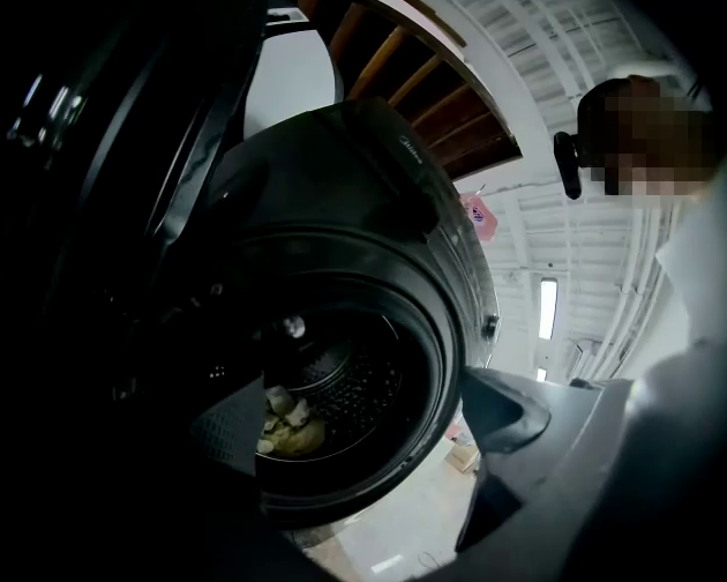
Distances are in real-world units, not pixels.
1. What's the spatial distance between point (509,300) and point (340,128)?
328.2 cm
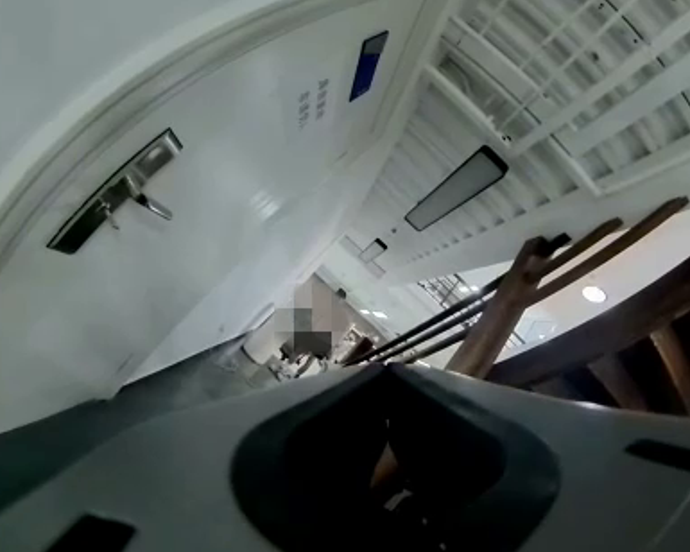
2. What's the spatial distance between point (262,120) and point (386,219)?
299.8 cm
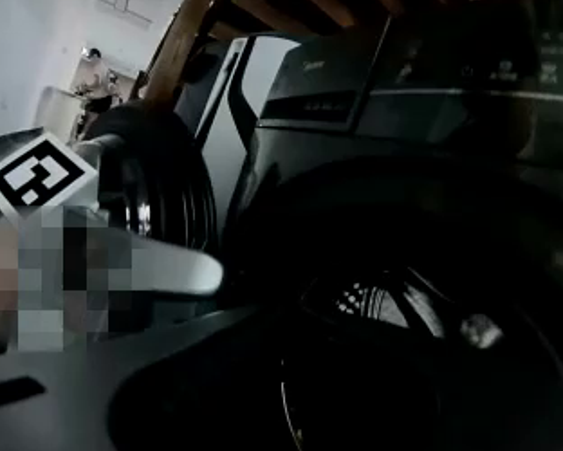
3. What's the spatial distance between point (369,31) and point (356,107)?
8.9 cm
